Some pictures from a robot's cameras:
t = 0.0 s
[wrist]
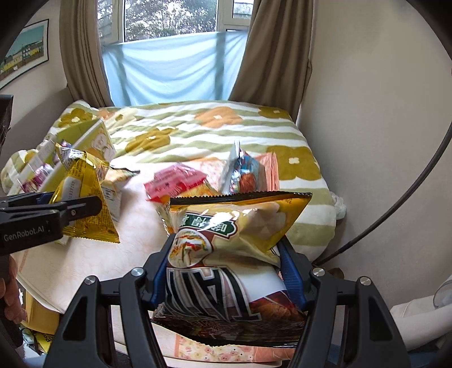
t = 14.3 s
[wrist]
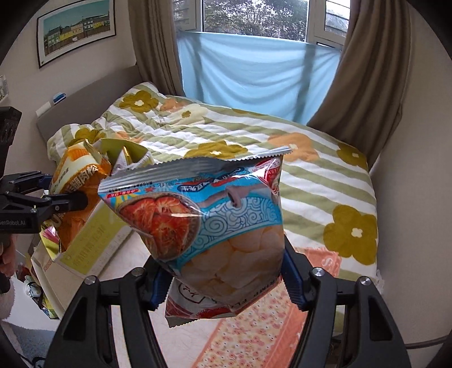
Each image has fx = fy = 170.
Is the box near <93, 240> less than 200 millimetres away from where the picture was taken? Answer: No
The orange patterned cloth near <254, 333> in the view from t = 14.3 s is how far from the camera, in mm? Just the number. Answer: 227
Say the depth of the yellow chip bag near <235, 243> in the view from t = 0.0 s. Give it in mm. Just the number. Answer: 87
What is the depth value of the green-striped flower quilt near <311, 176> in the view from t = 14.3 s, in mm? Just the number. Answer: 734
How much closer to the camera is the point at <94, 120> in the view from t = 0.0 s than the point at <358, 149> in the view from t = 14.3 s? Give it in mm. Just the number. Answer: 615
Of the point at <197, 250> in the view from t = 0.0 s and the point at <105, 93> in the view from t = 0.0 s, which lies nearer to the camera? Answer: point at <197, 250> in the view from t = 0.0 s
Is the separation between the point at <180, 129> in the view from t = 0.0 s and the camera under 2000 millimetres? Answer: Yes
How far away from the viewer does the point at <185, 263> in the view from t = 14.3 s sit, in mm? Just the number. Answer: 72
